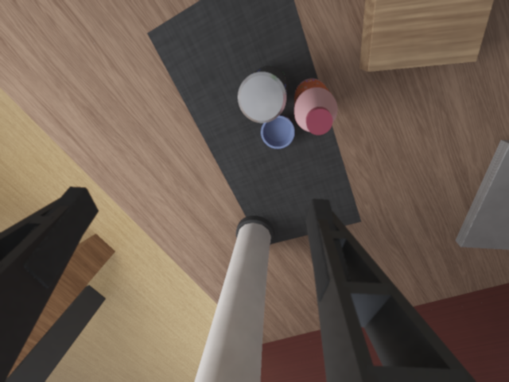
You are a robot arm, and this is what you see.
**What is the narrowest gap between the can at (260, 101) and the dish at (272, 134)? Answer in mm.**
14 mm.

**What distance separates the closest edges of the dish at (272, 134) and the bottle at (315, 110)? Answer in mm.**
22 mm.

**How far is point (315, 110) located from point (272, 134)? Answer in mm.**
201 mm.

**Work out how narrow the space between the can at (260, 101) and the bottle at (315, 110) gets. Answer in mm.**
14 mm.

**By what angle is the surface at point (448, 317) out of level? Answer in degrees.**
90 degrees.

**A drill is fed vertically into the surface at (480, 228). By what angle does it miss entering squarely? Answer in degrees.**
0 degrees.

